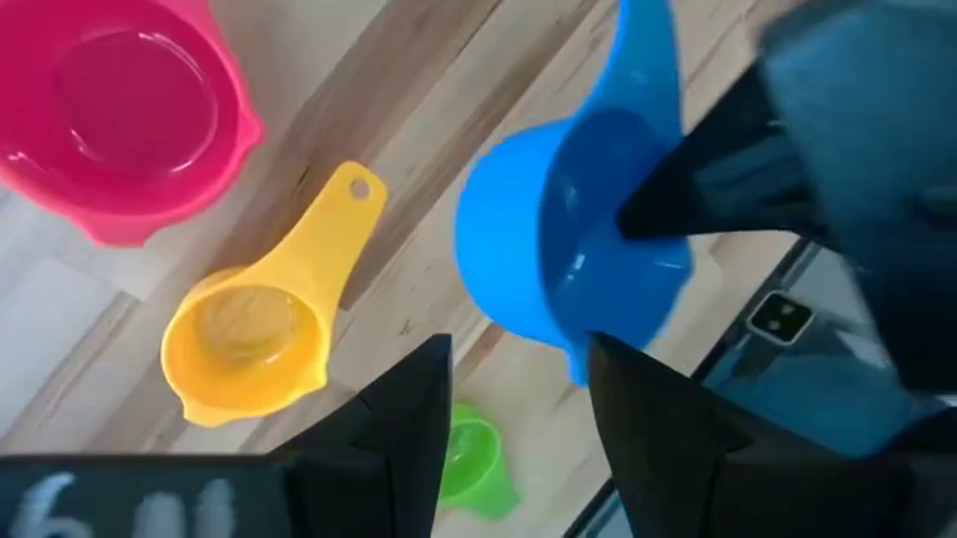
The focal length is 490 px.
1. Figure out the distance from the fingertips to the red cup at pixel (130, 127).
It's 20 cm.
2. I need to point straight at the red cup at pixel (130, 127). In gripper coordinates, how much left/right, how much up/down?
The alignment correction needed for the red cup at pixel (130, 127) in the gripper's own frame is 16 cm to the left and 4 cm up.
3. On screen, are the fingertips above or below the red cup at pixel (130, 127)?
The fingertips appear below the red cup at pixel (130, 127) in the picture.
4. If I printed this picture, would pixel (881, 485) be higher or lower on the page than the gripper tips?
Pixel (881, 485) is lower in the picture.
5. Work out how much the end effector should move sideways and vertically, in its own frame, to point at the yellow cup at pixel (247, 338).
Shift 14 cm to the left and 7 cm down.
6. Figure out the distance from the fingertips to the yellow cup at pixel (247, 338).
It's 20 cm.
